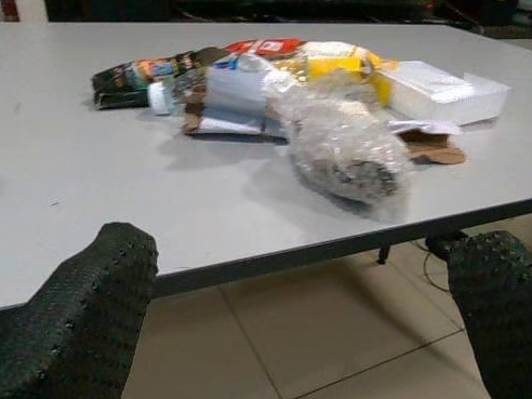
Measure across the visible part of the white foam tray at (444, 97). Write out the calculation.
Real span: about 12.2 cm
Edge pixels: (392, 84), (500, 112)
Apparent span = sqrt((500 - 392)^2 + (112 - 84)^2) = 112 px
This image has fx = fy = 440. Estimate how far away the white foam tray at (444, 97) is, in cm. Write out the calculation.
Depth = focal length * real span / apparent span = 440 * 12.2 / 112 = 47.9 cm
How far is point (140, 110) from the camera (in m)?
0.44
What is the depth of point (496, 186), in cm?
35.5
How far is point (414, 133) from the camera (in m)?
0.38
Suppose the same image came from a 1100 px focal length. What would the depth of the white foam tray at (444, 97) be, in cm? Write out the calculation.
Depth = focal length * real span / apparent span = 1100 * 12.2 / 112 = 119.8 cm
